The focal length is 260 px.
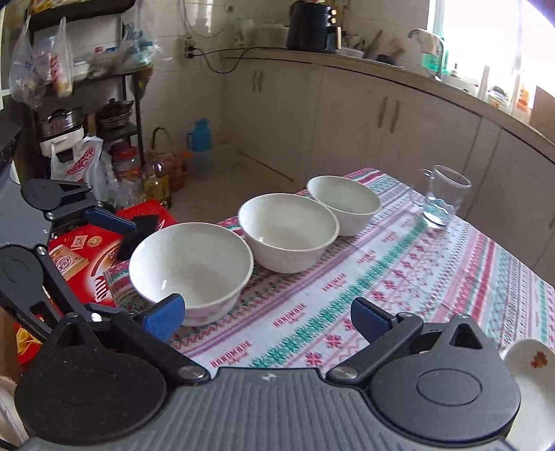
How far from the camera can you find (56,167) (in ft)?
2.69

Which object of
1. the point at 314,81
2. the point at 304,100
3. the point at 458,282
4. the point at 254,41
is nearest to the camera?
the point at 458,282

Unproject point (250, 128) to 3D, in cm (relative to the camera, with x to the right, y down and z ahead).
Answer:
(-11.5, -71.2, 157.2)

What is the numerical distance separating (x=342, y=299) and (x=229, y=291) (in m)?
0.12

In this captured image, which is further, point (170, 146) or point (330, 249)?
point (170, 146)

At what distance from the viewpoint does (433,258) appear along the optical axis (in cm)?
33.6

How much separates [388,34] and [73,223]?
1679 millimetres

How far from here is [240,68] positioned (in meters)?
1.41

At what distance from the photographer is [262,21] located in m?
1.32

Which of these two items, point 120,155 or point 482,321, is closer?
point 482,321

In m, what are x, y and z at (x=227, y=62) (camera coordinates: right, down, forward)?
(-0.282, -1.200, 1.456)

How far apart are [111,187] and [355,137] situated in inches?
44.14

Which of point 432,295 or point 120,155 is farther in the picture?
point 120,155

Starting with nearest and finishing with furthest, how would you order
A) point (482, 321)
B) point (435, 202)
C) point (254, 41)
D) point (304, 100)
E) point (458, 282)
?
point (482, 321) < point (458, 282) < point (435, 202) < point (304, 100) < point (254, 41)

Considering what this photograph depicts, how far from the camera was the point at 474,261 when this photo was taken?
1.106 ft

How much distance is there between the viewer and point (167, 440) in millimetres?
31

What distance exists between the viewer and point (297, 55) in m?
1.06

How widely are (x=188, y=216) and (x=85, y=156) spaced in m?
0.62

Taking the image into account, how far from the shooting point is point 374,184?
0.51m

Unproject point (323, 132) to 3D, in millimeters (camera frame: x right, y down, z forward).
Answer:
(271, -521, 1188)

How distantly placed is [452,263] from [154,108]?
5.521 feet

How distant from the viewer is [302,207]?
32.2 cm

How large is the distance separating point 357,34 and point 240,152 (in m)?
1.15
